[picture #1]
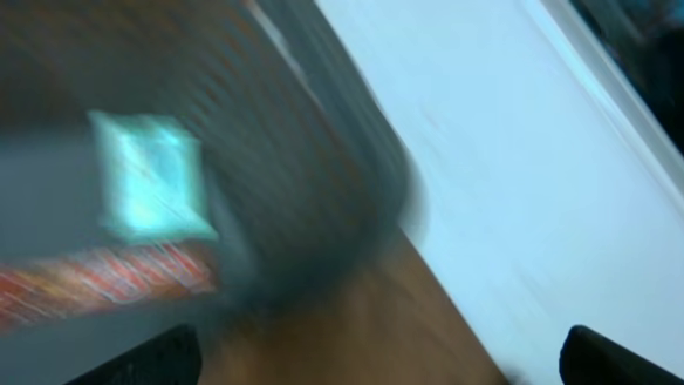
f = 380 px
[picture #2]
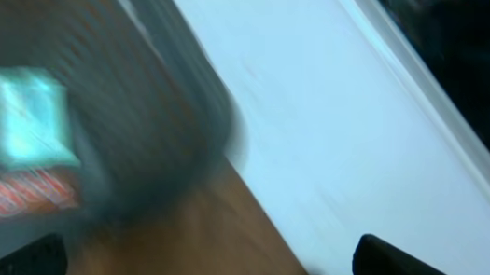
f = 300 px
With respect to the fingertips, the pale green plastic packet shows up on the left side of the frame.
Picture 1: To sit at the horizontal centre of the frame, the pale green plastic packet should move right.
